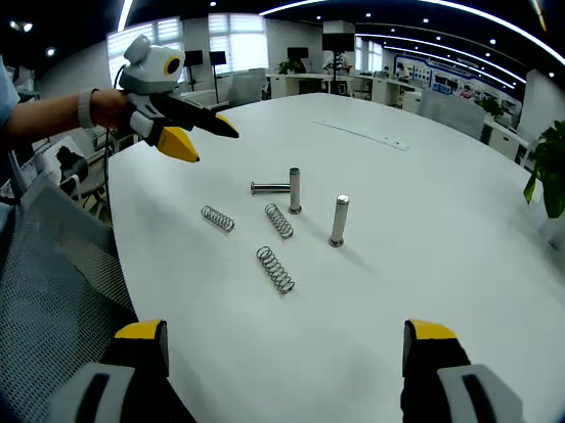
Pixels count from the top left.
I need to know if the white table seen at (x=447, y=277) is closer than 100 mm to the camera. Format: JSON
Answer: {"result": false}
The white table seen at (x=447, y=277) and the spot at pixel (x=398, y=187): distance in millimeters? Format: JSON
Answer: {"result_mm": 180}
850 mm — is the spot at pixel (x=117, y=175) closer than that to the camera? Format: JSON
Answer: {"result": true}
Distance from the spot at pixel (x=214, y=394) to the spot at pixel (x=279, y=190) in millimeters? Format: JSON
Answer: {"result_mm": 269}
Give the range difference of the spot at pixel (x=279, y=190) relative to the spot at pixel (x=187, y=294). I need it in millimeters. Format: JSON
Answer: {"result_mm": 129}
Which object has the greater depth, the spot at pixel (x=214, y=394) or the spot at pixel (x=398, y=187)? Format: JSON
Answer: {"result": "spot at pixel (x=398, y=187)"}
